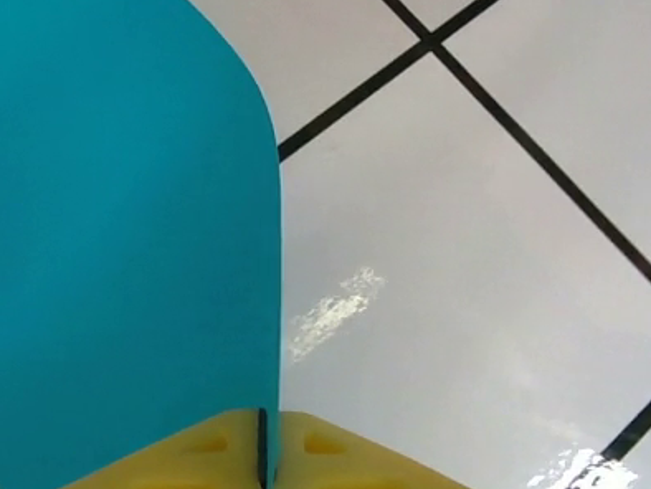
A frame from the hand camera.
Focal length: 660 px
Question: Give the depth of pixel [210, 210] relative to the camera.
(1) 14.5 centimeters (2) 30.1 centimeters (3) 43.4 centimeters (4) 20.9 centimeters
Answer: (1)

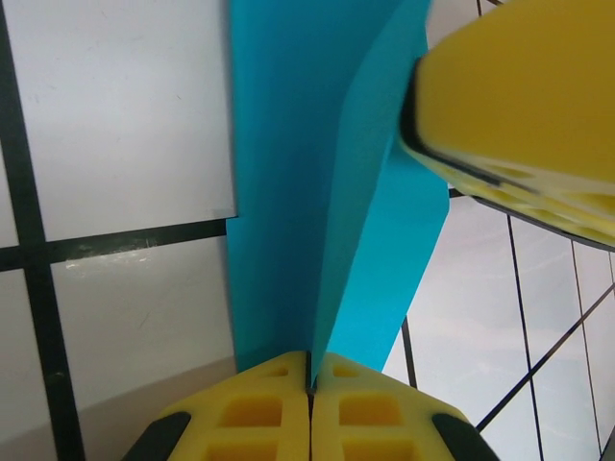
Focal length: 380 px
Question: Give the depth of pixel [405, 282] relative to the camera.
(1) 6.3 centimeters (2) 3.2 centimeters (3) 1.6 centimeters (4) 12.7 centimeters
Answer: (4)

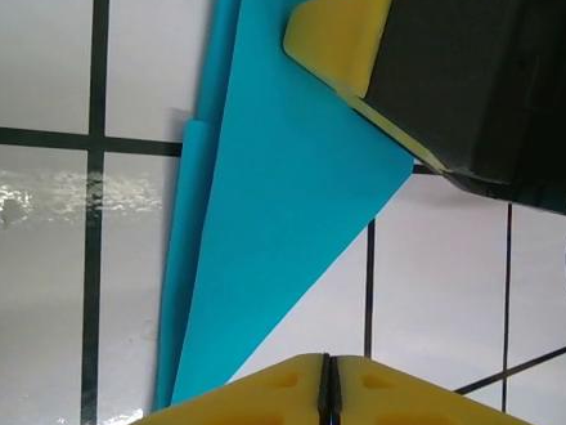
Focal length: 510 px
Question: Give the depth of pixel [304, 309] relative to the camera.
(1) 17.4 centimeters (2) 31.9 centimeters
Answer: (1)

